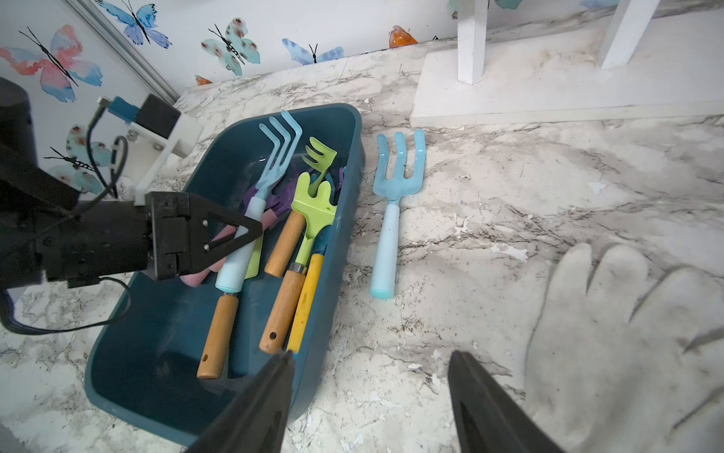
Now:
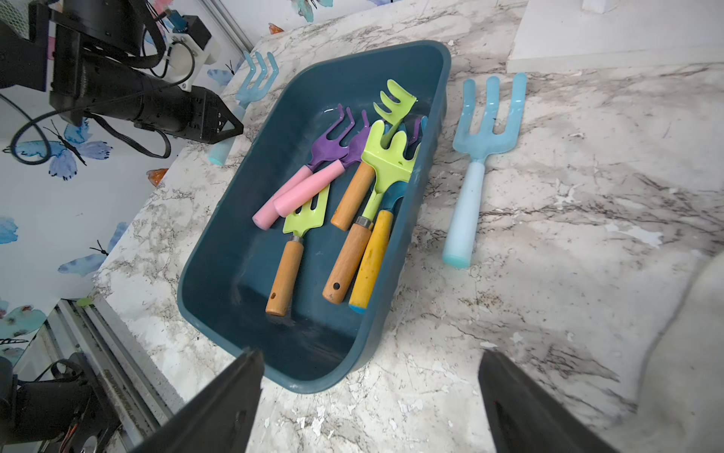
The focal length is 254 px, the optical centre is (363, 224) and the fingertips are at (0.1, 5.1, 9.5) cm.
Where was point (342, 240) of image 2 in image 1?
[277, 287]
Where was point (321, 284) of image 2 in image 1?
[258, 336]
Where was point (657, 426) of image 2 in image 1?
[538, 407]
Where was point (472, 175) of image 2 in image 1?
[389, 215]
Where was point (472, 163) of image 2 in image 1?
[389, 204]
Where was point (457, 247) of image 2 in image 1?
[381, 281]
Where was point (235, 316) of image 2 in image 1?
[161, 390]
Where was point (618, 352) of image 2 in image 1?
[509, 351]
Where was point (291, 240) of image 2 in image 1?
[224, 294]
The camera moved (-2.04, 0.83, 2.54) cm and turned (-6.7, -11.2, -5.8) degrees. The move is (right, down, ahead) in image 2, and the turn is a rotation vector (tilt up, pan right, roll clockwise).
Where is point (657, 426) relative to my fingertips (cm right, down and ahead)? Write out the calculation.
Match in image 1: (538, 407)
Lens distortion: small
With the camera's turn undone = (538, 407) rotated by (6.7, 11.2, 5.8) degrees = (582, 409)
Shift in x = 582 - 657 = -75 px
Pixels from centre = 582 - 363 = 219 px
Depth = (focal length × move right - pixels from centre × move ahead) / shift = (254 × (-2.04) - 219 × 2.54) / (-75) = (-518.16 - 556.26) / (-75) = -1074.42 / (-75) = 14.3 cm
Right of the camera ≈ 16.6 cm
Down from the camera ≈ 10.7 cm
From the fingertips = (right, down, depth) - fingertips = (16.6, 10.7, 14.3) - (0.1, 5.1, 9.5) = (16.5, 5.6, 4.8) cm
Would closing now pinch that exact spot? no
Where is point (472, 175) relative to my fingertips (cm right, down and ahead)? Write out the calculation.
Match in image 1: (389, 215)
Lens distortion: small
With the camera's turn undone = (389, 215) rotated by (6.7, 11.2, 5.8) degrees = (444, 189)
Shift in x = 444 - 472 = -28 px
Pixels from centre = 444 - 363 = 81 px
Depth = (focal length × move right - pixels from centre × move ahead) / shift = (254 × (-2.04) - 81 × 2.54) / (-28) = (-518.16 - 205.74) / (-28) = -723.9 / (-28) = 25.9 cm
Right of the camera ≈ 11.1 cm
Down from the camera ≈ -4.7 cm
From the fingertips = (right, down, depth) - fingertips = (11.1, -4.7, 25.9) - (0.1, 5.1, 9.5) = (11.0, -9.8, 16.4) cm
Would closing now pinch that exact spot? no
